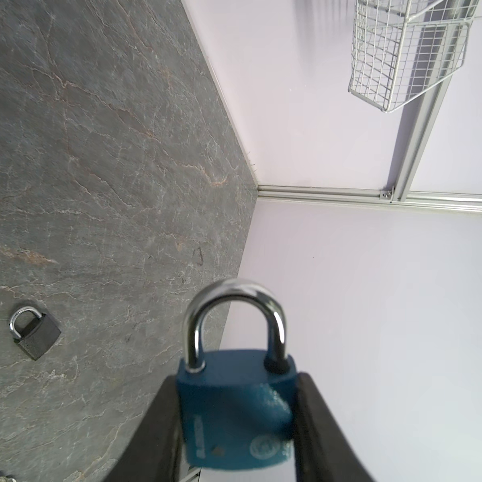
From the camera's viewpoint, would 'go right of the black padlock at 35,338' be a good hint for finding the silver shackle?
Answer: yes
If image x increased to the left instead, would the x of the blue padlock at 235,385 minus the x of the black padlock at 35,338 be negative or positive?
Answer: negative
If a ripple spread out evenly in all directions from the camera, which object would it pass first, the black padlock at 35,338 or the silver shackle?
Answer: the silver shackle
Suppose a haze effect is added that grows stronger toward the bottom of the picture; which of the silver shackle or the blue padlock at 235,385 looks hazier?
Answer: the blue padlock
Were both items moved onto the same ray from the camera without changing their distances, which would be the occluded one, the silver shackle or the black padlock at 35,338?
Answer: the black padlock
